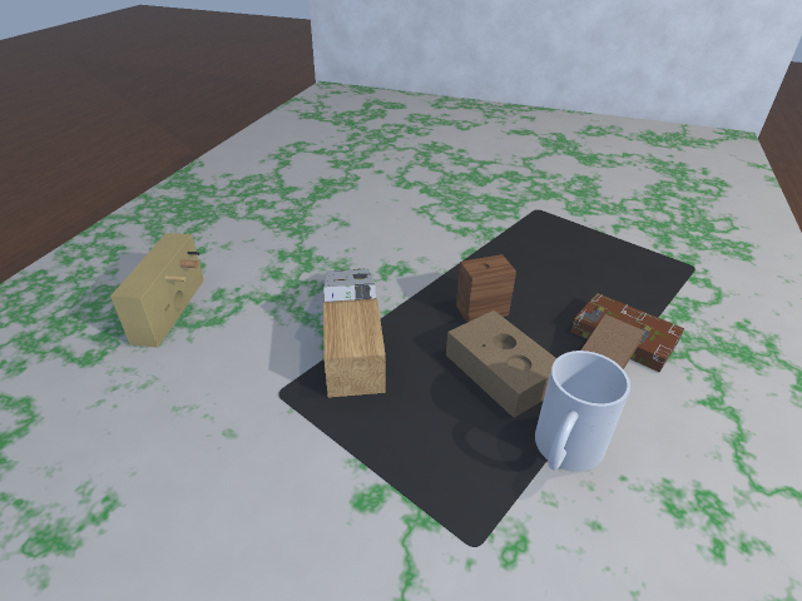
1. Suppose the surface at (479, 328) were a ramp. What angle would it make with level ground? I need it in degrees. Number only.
0
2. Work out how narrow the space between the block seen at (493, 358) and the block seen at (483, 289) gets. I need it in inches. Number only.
1.0
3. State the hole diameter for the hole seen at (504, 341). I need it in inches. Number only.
1.1
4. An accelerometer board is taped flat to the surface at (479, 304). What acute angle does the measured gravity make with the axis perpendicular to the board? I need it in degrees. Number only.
90
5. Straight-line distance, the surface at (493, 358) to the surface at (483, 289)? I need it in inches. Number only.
4.5
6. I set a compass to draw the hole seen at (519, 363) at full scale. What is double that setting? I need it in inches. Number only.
1.1
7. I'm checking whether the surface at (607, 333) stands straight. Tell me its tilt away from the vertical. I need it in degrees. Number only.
75
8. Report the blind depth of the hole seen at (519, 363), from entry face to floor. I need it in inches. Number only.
0.2
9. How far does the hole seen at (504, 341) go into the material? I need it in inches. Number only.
0.5
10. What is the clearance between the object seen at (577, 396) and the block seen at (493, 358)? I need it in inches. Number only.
0.8
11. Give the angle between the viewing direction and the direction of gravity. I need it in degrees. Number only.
52
